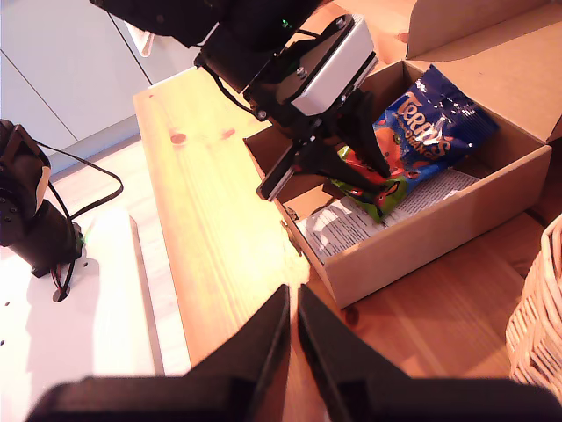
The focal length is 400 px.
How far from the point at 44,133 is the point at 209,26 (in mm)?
2151

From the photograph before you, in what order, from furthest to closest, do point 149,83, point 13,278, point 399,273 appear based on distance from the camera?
point 149,83, point 13,278, point 399,273

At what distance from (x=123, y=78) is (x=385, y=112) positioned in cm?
196.7

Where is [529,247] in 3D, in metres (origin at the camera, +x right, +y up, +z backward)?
(0.201, -0.028, -0.331)

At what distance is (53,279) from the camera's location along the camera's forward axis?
0.43 meters

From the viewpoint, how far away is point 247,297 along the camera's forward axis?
0.38 meters

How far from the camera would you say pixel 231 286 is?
0.39 meters

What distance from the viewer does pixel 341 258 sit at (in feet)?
0.95

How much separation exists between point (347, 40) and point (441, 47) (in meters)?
0.24

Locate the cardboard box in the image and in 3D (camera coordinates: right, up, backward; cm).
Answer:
[439, 238], at (12.5, -2.1, -32.5)

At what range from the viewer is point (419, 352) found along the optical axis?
299mm

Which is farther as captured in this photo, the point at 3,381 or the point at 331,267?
the point at 3,381

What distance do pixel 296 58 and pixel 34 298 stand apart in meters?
0.38

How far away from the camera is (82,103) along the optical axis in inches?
80.46

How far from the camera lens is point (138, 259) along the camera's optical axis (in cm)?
44.3

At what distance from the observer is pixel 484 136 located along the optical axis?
35.3 cm

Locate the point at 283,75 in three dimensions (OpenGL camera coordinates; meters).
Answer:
(-0.003, 0.104, -0.301)

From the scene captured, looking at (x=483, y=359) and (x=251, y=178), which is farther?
(x=251, y=178)
